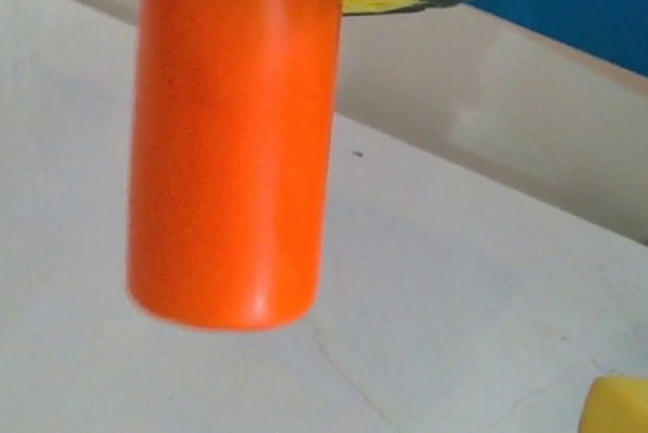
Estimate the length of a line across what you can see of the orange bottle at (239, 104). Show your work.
Actual size ≈ 4.8 cm
Opposite edges: (136, 96), (332, 112)
Apparent size = √((332 − 136)² + (112 − 96)²) = 197 px
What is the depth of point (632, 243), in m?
0.559
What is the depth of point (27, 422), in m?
0.279
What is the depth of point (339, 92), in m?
0.644
